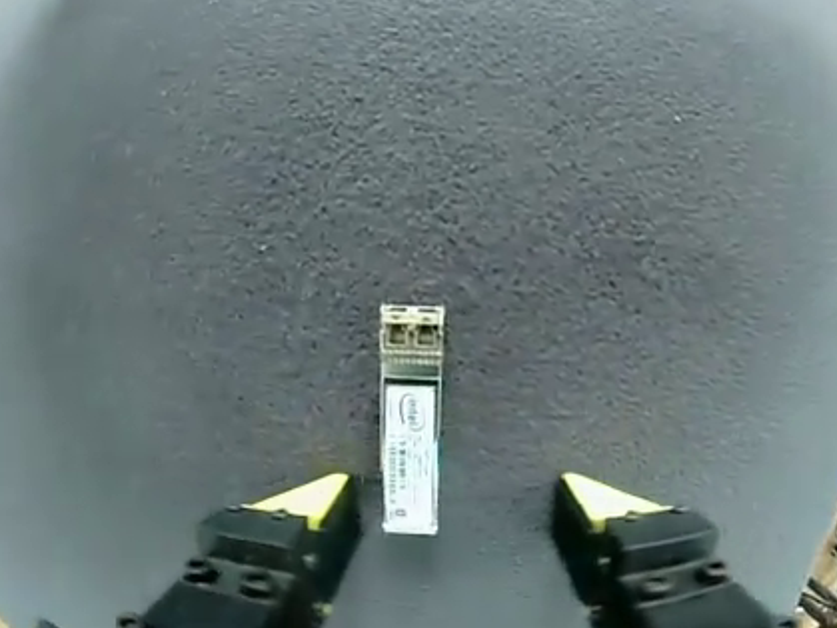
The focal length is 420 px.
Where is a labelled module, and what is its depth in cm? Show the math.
Position in the image: (410, 331)
Endpoints: (380, 420), (440, 420)
Size in the image = 440 − 380 = 60 px
Actual size ≈ 1.3 cm
Distance from the camera = focal length × actual size ÷ size in the image = 420 × 1.3 ÷ 60 = 9.1 cm
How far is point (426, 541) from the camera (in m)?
0.098
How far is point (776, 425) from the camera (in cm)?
10.0
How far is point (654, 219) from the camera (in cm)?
9.6
